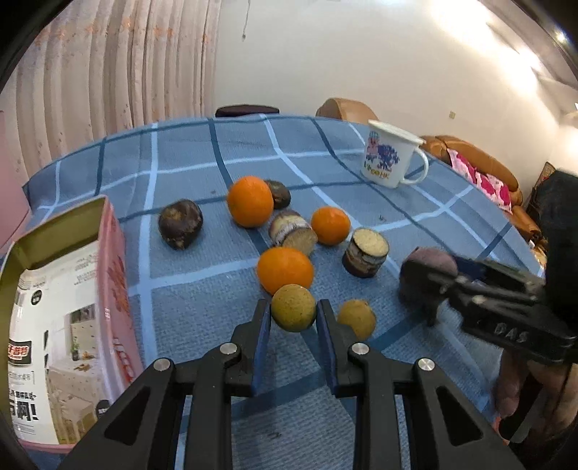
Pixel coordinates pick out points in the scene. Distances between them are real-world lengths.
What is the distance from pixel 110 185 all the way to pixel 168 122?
0.154m

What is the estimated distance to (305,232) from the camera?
17.2 centimetres

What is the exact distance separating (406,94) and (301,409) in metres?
2.820

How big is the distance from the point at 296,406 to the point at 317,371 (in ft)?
0.085

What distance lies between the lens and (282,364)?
0.121 metres

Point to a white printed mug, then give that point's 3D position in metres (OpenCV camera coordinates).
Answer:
(392, 156), at (0.158, -0.145, 0.299)

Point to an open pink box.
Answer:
[65,307]

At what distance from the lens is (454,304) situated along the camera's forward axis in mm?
104

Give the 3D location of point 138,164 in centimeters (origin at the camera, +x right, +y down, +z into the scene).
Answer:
(-24.2, -13.5, 27.2)

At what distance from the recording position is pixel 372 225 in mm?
241

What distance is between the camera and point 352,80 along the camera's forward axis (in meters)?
1.830

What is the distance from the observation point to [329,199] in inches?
10.54

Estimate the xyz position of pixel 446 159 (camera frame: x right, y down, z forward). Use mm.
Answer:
(1671, -968, 1813)

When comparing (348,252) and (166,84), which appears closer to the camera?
(348,252)

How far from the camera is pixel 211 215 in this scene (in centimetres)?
21.7

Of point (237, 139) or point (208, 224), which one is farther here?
point (237, 139)

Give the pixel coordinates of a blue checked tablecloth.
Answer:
(188, 163)

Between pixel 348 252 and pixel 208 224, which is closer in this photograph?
pixel 348 252

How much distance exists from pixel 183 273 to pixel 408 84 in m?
2.796

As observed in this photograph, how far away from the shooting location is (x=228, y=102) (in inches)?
80.38
